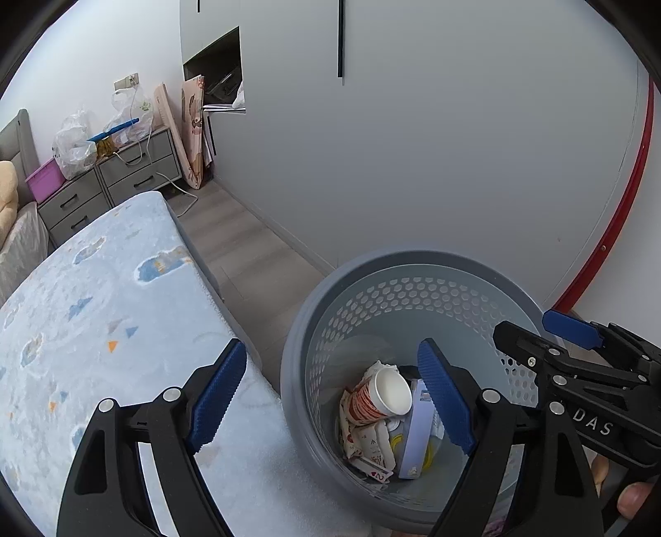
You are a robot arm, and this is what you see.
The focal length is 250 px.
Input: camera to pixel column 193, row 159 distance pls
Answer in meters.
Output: It's 1.240 meters away.
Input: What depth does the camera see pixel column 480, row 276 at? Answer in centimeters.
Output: Roughly 24.7 centimeters.
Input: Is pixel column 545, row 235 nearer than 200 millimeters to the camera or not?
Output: no
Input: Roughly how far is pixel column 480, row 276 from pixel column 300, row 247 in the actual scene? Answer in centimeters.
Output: Roughly 73.3 centimeters in a straight line.
